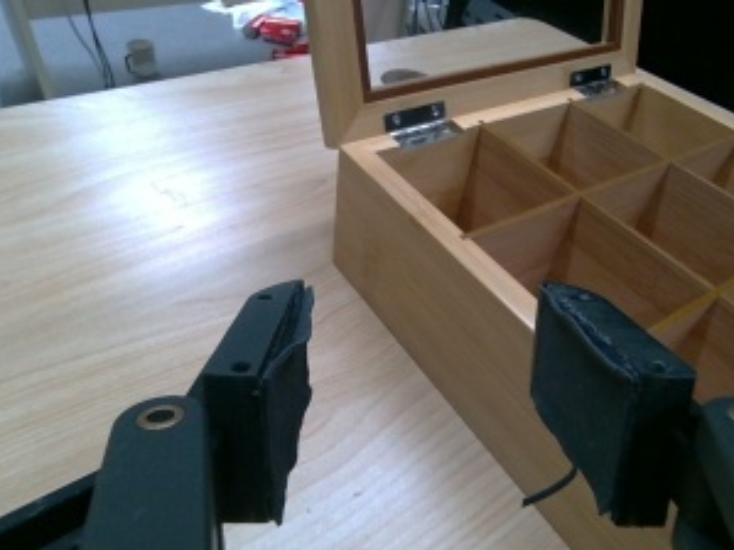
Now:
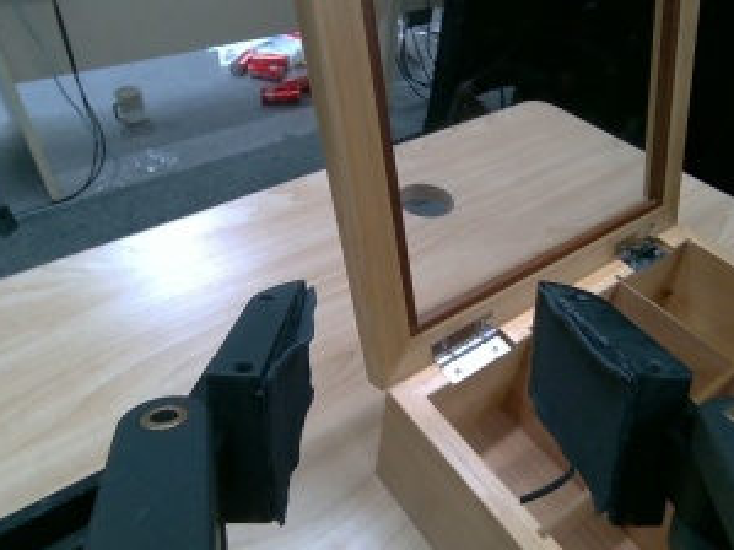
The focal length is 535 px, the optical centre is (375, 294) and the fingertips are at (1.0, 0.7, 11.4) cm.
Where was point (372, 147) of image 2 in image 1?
out of view
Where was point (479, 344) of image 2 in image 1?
[431, 129]
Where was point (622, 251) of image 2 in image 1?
[577, 84]
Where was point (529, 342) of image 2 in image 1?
[479, 137]
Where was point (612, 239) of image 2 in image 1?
[568, 67]
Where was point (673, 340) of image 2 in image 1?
[616, 148]
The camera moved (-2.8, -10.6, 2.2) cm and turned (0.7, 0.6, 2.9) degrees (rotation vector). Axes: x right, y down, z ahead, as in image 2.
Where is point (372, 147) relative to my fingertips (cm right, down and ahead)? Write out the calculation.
Same point in image 1: out of view, so can't triangulate
Estimated depth ≈ 19.0 cm
Right of the camera = (x - centre x) * depth / focal length = (372 - 375) * 19.0 / 535 = -0.1 cm
Down from the camera = (y - centre y) * depth / focal length = (147 - 294) * 19.0 / 535 = -5.2 cm
Offset = (right, down, depth) - fingertips = (-0.1, -5.2, 19.0) - (1.0, 0.7, 11.4) = (-1.1, -5.9, 7.6) cm
Between the fingers? no
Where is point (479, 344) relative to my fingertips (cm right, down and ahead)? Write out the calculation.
Same point in image 1: (431, 129)
Lens distortion: small
Corrected for the turn = (431, 129) rotated by (-0.7, -0.6, -2.9) degrees = (417, 134)
Shift in y = 134 - 344 = -210 px
Pixels from centre = 134 - 294 = -160 px
Depth = (focal length * move down - pixels from centre * move ahead) / shift = (535 * (-10.6) - (-160) * 2.2) / (-210) = (-5671 - (-352)) / (-210) = -5319 / (-210) = 25.3 cm
Right of the camera = (x - centre x) * depth / focal length = (479 - 375) * 25.3 / 535 = 4.9 cm
Down from the camera = (y - centre y) * depth / focal length = (344 - 294) * 25.3 / 535 = 2.4 cm
Offset = (right, down, depth) - fingertips = (4.9, 2.4, 25.3) - (1.0, 0.7, 11.4) = (3.9, 1.7, 13.9) cm
Between the fingers? no
